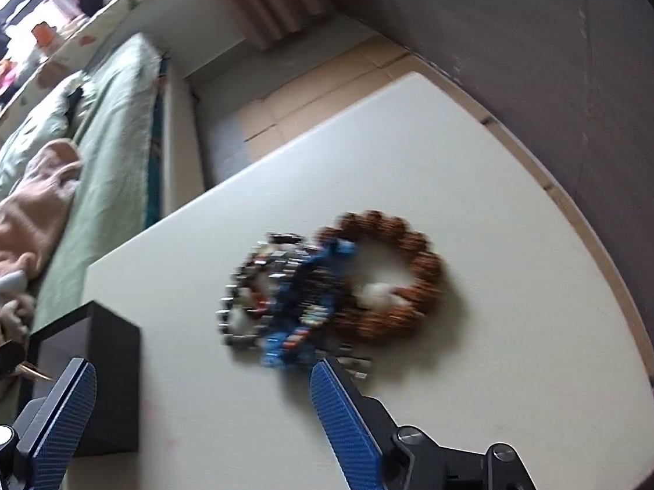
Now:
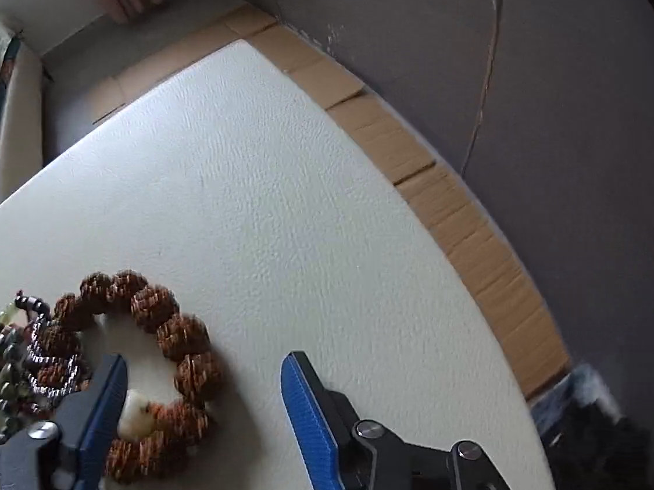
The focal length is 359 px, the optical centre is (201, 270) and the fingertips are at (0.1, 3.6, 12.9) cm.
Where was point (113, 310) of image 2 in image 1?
[362, 233]
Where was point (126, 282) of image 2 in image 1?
[373, 214]
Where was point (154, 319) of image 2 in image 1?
[399, 232]
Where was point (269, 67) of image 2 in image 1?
[440, 93]
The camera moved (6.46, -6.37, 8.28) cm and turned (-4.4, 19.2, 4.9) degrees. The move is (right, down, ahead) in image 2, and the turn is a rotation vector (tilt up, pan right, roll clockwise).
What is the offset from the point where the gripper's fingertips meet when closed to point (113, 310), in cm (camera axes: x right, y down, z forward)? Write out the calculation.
Match in image 1: (362, 233)
Lens distortion: too large to triangulate
Depth ≈ 16.0 cm
Right of the camera = (x - centre x) × depth / focal length = (113 - 201) × 16.0 / 359 = -3.9 cm
Down from the camera = (y - centre y) × depth / focal length = (310 - 270) × 16.0 / 359 = 1.8 cm
From the fingertips = (right, down, depth) - fingertips = (-3.9, 1.8, 16.0) - (0.1, 3.6, 12.9) = (-4.0, -1.8, 3.1) cm
Between the fingers? no
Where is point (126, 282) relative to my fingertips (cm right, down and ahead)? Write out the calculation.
Match in image 1: (373, 214)
Lens distortion: too large to triangulate
Depth ≈ 15.0 cm
Right of the camera = (x - centre x) × depth / focal length = (126 - 201) × 15.0 / 359 = -3.1 cm
Down from the camera = (y - centre y) × depth / focal length = (282 - 270) × 15.0 / 359 = 0.5 cm
From the fingertips = (right, down, depth) - fingertips = (-3.1, 0.5, 15.0) - (0.1, 3.6, 12.9) = (-3.2, -3.1, 2.1) cm
Between the fingers? no
